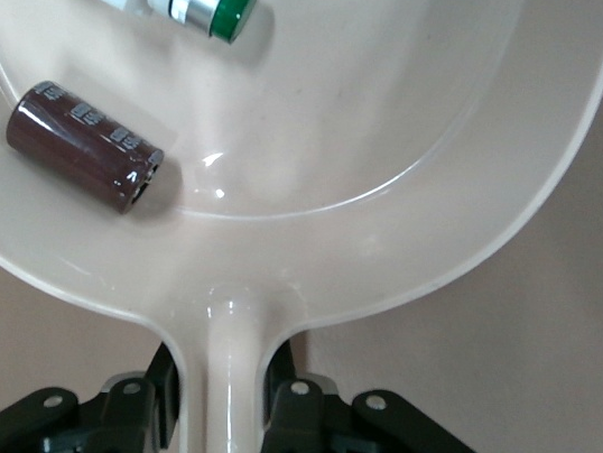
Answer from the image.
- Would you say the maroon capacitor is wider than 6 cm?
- No.
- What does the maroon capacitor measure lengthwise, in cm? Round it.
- About 5 cm.
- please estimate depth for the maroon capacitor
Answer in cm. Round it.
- About 16 cm.
